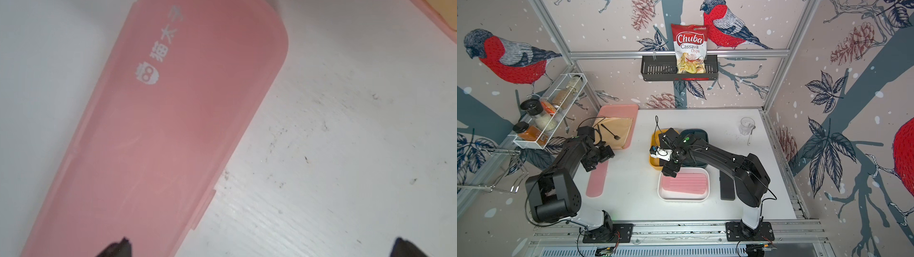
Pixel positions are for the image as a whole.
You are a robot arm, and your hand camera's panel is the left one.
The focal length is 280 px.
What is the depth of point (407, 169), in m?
0.177
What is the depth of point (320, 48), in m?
0.156
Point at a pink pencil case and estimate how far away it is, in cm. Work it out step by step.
Position in the image: (152, 145)
Edge pixels: (84, 112), (216, 183)
Apparent size = √((216 − 84)² + (183 − 112)²) = 150 px
Real size ≈ 7.8 cm
Distance from the camera = focal length × real size ÷ apparent size = 280 × 7.8 ÷ 150 = 14.6 cm
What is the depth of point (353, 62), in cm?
15.9
